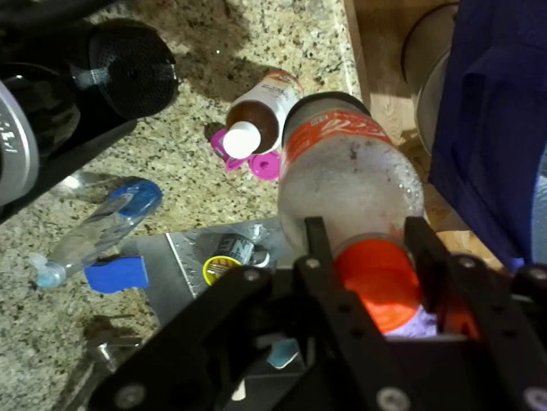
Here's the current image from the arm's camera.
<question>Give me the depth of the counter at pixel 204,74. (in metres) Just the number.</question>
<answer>0.59</answer>
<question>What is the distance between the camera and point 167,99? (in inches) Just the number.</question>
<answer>23</answer>
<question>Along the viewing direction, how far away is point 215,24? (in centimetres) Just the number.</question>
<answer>56</answer>
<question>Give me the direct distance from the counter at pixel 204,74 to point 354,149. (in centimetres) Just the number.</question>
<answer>46</answer>
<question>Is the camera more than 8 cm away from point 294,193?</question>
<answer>Yes.</answer>
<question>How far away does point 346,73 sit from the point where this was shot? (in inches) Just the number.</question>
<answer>22</answer>
